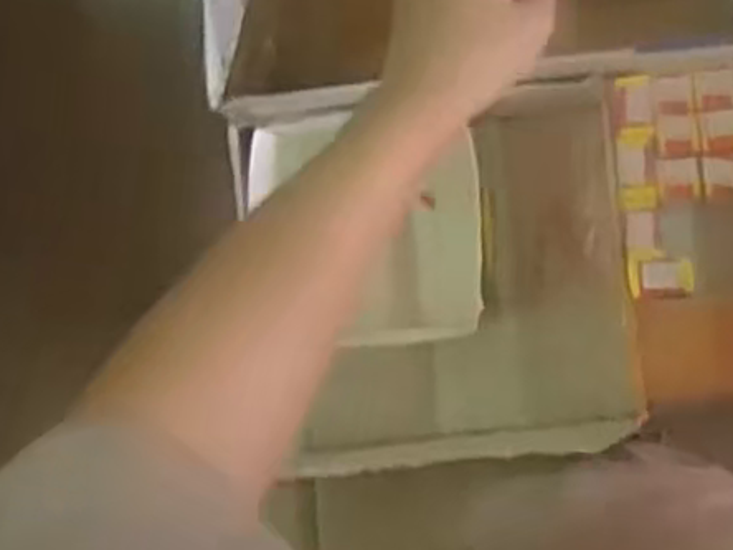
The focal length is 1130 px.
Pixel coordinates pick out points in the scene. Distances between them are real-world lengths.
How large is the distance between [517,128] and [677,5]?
145 millimetres

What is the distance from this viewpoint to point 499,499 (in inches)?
25.55

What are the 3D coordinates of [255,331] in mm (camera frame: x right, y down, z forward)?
(-43, 22, 481)

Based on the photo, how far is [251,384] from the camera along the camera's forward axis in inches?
18.74

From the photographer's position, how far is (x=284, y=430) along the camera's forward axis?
0.485 m

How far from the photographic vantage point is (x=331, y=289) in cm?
50.3

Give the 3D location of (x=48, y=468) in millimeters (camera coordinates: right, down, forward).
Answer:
(-107, 65, 430)

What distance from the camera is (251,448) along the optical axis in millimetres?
472

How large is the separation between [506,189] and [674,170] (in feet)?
0.480

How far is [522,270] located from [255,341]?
0.361 meters

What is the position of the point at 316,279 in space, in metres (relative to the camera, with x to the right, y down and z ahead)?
(-0.020, 0.001, 0.500)

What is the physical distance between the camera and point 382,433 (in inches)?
32.18

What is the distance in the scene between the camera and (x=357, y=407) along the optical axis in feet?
2.622

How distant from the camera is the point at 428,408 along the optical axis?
0.813 metres

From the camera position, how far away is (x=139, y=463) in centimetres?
44.8
